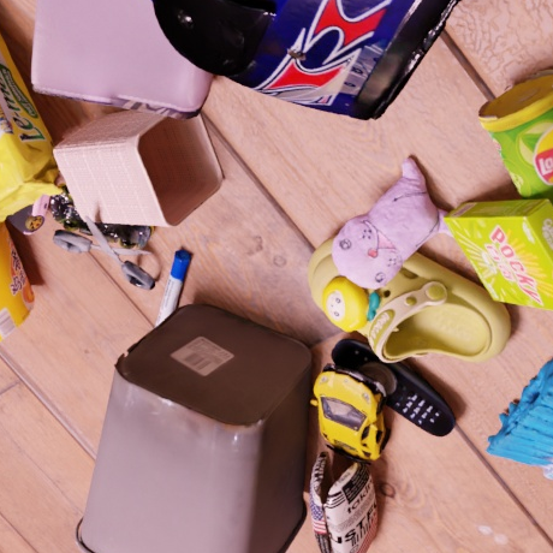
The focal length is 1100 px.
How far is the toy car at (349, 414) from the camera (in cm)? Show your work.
Edges: (354, 370), (355, 458)
True size parallel to the image plane ≈ 8.4 cm
Size in pixels = √((355 - 354)² + (458 - 370)²) = 88 px
Depth = focal length · true size / size in pixels = 1100 · 8.4 / 88 = 105.0 cm
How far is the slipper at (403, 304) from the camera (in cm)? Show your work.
Edges: (310, 291), (512, 326)
True size parallel to the image plane ≈ 17.8 cm
Size in pixels = √((512 - 310)² + (326 - 291)²) = 205 px
Depth = focal length · true size / size in pixels = 1100 · 17.8 / 205 = 95.5 cm
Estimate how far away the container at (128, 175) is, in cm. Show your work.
Edges: (57, 167), (221, 167)
True size parallel to the image plane ≈ 14.6 cm
Size in pixels = 221 - 57 = 164 px
Depth = focal length · true size / size in pixels = 1100 · 14.6 / 164 = 97.9 cm
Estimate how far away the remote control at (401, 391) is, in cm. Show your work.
Edges: (339, 340), (454, 428)
True size parallel to the image plane ≈ 13.7 cm
Size in pixels = √((454 - 339)² + (428 - 340)²) = 145 px
Depth = focal length · true size / size in pixels = 1100 · 13.7 / 145 = 103.9 cm
